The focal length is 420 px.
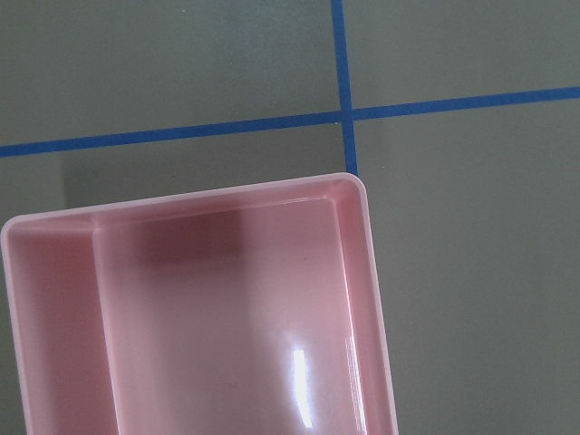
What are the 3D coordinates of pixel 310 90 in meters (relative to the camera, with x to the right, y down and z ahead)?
(0.017, -0.113, 0.377)

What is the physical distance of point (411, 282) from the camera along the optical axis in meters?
0.375

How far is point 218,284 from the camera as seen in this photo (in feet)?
1.235

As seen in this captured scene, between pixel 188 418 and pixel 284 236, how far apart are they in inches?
7.27

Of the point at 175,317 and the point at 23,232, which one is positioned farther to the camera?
the point at 175,317

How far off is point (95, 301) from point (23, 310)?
87 millimetres

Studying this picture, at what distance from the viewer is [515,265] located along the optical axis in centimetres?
37.3

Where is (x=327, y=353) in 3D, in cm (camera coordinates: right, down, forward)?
(3.3, 12.3, 37.4)

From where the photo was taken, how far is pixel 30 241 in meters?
0.303

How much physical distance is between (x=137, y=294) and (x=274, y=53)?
249mm

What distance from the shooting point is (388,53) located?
37.5 cm

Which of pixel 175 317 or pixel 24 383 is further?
pixel 175 317

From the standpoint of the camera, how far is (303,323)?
0.375 meters

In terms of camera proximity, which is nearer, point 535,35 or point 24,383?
point 24,383

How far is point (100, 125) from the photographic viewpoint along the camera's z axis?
381 mm

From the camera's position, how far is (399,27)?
37.4cm

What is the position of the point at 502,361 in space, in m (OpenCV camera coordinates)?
(0.189, 0.130, 0.374)

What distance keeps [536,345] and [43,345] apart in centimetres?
40.5

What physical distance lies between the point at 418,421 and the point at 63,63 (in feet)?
1.497

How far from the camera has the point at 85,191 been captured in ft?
1.255

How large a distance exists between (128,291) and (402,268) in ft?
0.813
